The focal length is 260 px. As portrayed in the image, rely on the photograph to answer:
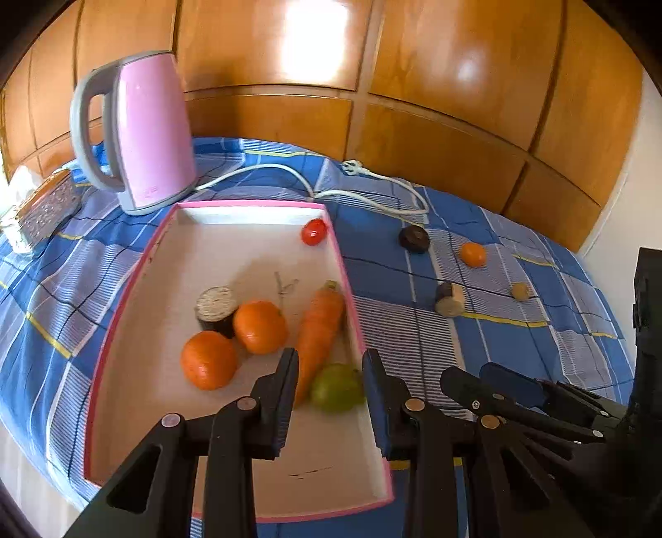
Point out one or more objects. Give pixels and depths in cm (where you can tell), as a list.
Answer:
- green fruit [336, 387]: 14.4 cm
- silver tissue box [41, 207]
- pink-rimmed white tray [144, 265]: 19.1 cm
- cherry tomato [313, 232]: 26.0 cm
- carrot [320, 326]: 17.5 cm
- pink kettle [144, 131]: 21.3 cm

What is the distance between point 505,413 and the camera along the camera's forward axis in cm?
8.3

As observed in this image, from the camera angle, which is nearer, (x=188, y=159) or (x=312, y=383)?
(x=312, y=383)

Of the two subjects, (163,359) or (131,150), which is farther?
(131,150)

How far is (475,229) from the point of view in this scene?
366mm

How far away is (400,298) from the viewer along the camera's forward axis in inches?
9.71

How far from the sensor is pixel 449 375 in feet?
0.45

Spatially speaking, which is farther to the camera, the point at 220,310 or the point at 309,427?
the point at 220,310

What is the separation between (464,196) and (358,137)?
0.835ft

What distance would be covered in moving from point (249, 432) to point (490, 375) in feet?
0.55

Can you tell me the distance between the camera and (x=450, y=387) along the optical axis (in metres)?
0.13

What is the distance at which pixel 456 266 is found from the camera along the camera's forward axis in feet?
0.99

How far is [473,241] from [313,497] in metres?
0.39

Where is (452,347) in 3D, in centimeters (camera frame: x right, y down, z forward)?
(11.5, 5.5, 21.3)

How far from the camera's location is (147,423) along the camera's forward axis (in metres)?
0.12

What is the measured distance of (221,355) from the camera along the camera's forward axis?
5.58 inches

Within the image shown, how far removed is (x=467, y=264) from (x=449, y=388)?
0.23m

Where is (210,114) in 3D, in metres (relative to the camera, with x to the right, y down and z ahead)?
(-0.234, -0.344, 0.376)
